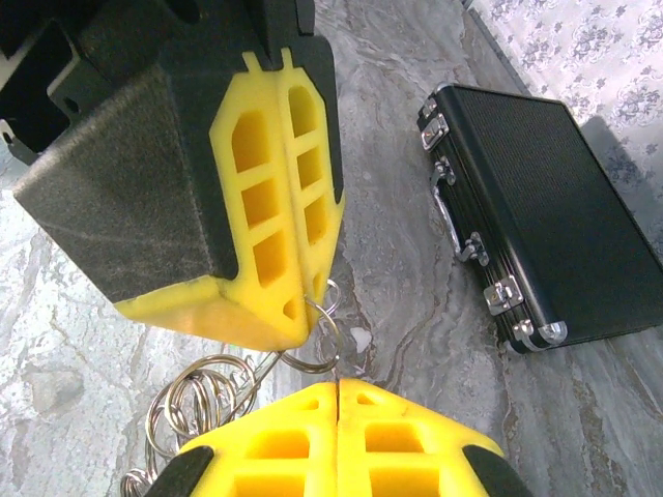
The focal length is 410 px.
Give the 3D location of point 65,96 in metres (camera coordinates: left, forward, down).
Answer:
(0.047, 0.070, -0.027)

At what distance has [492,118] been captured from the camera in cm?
44.4

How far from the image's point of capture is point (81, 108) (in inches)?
2.76

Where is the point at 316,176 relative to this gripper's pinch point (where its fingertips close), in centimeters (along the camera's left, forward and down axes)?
(0.5, 0.3, -5.3)

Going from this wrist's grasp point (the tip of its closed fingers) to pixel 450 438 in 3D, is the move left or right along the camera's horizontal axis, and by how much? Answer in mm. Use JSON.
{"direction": "right", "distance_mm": 18}

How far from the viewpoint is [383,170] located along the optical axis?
1.467 ft

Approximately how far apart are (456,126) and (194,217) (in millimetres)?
410

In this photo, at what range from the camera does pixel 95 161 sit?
0.066 meters

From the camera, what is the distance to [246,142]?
0.249 feet

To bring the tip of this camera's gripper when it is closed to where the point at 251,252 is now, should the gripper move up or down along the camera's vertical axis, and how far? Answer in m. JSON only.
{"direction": "up", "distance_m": 0.035}

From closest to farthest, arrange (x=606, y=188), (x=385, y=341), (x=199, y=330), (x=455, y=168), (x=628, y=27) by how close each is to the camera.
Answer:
1. (x=199, y=330)
2. (x=385, y=341)
3. (x=455, y=168)
4. (x=606, y=188)
5. (x=628, y=27)

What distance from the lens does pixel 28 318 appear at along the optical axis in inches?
10.59

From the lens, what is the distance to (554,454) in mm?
352

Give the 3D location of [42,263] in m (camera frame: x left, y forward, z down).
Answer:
(0.208, 0.287, 0.010)

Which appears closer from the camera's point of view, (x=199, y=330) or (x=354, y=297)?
(x=199, y=330)

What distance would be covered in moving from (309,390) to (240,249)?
0.117 ft

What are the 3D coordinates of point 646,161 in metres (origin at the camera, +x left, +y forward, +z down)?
(-0.407, 0.519, -0.114)

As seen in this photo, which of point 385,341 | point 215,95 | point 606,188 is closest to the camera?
point 215,95

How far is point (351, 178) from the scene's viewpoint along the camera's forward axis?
0.425 metres

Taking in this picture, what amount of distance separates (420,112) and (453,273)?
0.660 ft

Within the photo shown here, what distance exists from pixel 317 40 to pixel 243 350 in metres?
0.257

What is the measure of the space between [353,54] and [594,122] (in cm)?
35.6

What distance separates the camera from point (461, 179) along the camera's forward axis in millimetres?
414

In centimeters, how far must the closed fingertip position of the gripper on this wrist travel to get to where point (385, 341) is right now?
26.4

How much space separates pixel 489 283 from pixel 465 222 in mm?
68

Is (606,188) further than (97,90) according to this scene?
Yes

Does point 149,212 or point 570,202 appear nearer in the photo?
point 149,212
